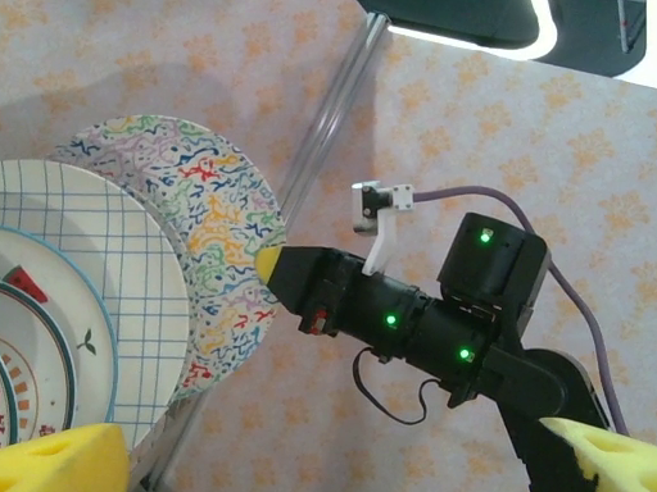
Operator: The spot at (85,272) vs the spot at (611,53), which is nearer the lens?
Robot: The spot at (85,272).
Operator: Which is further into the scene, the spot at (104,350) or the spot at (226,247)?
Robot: The spot at (226,247).
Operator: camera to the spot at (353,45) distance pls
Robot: 868 millimetres.
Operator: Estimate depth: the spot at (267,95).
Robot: 786 millimetres.
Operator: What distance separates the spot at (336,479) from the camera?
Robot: 774 millimetres.
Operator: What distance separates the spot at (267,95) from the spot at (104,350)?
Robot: 540 millimetres.
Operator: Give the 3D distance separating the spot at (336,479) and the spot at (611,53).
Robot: 2907 millimetres.
